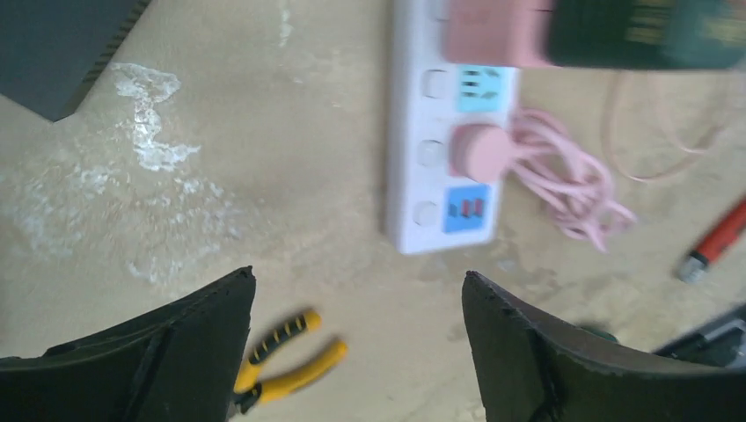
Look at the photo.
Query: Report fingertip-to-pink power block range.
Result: Distance is 128 mm.
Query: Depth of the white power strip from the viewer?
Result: It's 230 mm away.
